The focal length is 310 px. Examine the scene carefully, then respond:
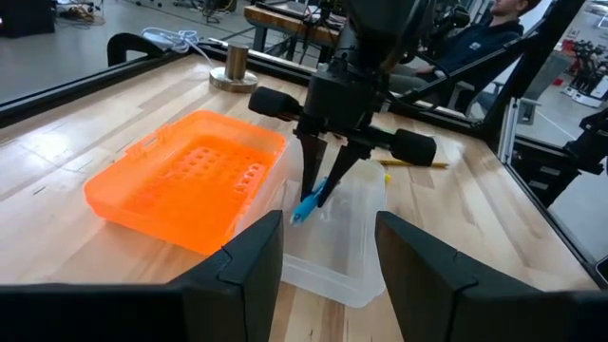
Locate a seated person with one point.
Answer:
(484, 34)

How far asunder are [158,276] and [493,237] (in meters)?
0.397

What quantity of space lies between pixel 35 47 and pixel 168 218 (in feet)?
12.344

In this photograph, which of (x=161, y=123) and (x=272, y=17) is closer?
(x=161, y=123)

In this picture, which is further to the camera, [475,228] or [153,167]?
[475,228]

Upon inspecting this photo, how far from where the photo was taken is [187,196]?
1.058 ft

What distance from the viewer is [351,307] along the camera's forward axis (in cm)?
26.3

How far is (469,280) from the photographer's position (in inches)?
2.38

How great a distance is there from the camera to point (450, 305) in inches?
2.40

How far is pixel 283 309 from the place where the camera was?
9.69 inches

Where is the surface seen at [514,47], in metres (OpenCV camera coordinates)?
(0.431, -0.260, 0.629)

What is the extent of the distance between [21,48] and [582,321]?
3.957 metres

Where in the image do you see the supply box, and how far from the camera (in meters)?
(356, 261), 0.309 meters

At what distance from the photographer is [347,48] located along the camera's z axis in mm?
290

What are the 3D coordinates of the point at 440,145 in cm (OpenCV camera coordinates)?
(27.6, -5.8, 63.1)

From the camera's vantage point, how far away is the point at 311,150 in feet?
1.030

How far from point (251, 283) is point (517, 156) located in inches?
31.54

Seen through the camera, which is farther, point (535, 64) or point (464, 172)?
point (535, 64)

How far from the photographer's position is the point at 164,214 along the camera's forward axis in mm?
295
